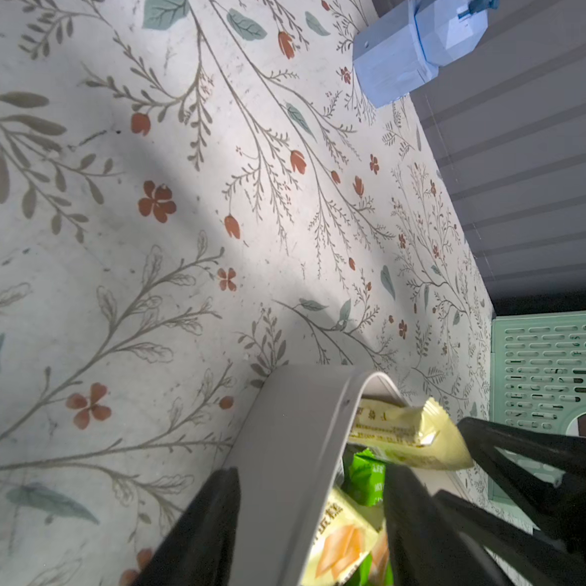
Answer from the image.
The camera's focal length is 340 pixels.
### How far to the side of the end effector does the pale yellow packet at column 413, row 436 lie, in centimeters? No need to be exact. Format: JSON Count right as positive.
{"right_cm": 5}

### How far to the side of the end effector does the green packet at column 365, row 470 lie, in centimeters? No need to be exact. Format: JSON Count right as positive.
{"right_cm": 4}

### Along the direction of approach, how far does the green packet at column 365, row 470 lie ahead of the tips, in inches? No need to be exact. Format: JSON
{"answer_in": 3}

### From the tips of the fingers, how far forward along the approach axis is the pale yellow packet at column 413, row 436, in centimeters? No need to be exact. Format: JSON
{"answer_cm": 5}

